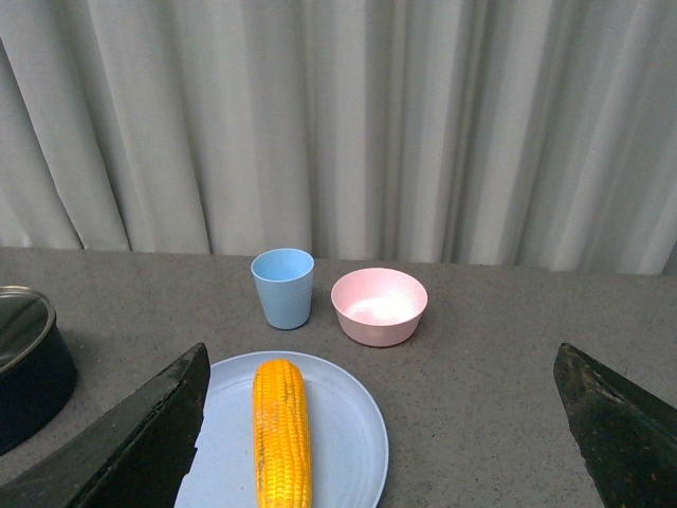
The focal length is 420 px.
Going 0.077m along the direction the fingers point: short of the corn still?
yes

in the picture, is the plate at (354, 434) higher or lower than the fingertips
lower

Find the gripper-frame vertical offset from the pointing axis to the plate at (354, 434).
down: 0.266m

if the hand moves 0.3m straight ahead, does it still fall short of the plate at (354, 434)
no

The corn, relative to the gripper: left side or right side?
left

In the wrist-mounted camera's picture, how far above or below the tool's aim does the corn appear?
down: 0.225m

